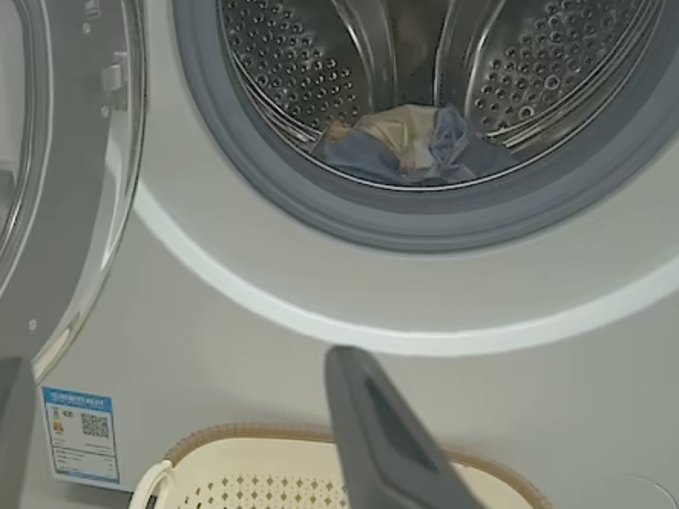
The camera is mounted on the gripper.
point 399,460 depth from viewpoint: 8.6 cm
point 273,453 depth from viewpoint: 58.9 cm
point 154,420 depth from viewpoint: 61.0 cm
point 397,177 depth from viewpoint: 62.8 cm
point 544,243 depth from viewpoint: 53.0 cm
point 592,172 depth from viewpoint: 50.0 cm
